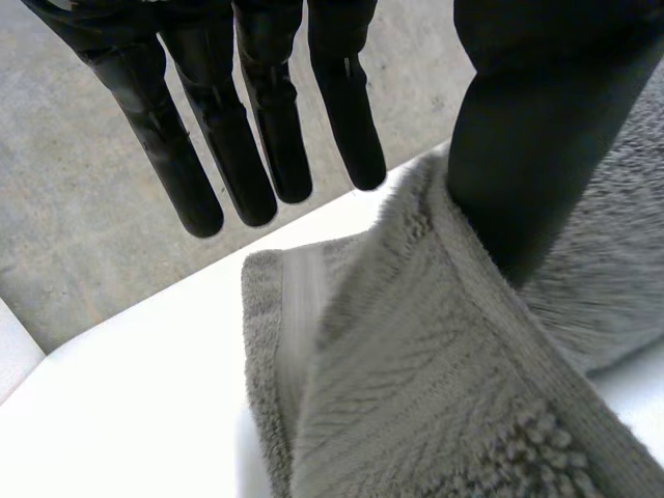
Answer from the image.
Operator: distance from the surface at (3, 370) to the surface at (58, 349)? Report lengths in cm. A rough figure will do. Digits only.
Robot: 8
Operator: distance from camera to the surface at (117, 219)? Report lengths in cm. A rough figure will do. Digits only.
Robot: 63
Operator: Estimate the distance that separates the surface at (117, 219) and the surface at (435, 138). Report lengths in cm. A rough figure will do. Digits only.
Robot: 57
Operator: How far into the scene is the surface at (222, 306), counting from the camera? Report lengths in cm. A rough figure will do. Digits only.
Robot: 51
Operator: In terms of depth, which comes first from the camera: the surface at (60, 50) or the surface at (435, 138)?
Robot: surface at (60, 50)
